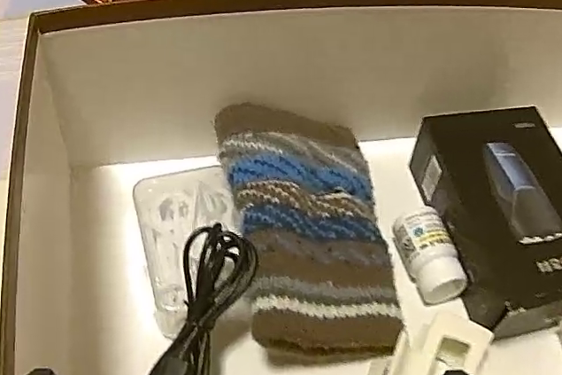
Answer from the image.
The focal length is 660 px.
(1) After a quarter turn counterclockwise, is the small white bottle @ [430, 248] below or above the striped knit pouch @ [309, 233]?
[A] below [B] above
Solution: [B]
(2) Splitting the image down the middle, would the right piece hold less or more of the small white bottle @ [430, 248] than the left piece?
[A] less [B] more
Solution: [B]
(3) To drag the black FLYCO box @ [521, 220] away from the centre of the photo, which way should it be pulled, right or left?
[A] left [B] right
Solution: [B]
